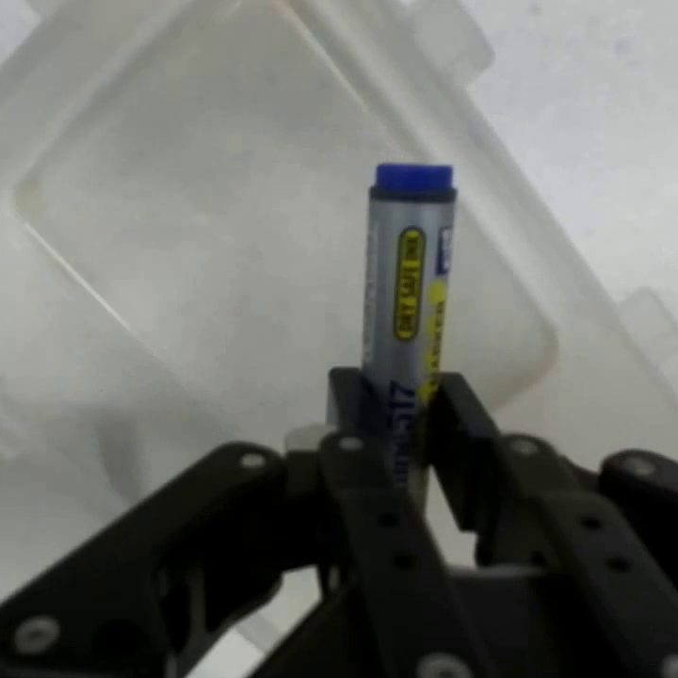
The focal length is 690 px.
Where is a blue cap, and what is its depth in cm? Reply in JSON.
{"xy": [404, 177], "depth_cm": 14.2}
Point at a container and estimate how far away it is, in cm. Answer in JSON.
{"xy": [106, 255], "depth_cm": 21.7}
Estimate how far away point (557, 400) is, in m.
0.238
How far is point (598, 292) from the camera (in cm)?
22.1
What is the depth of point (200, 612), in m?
0.107
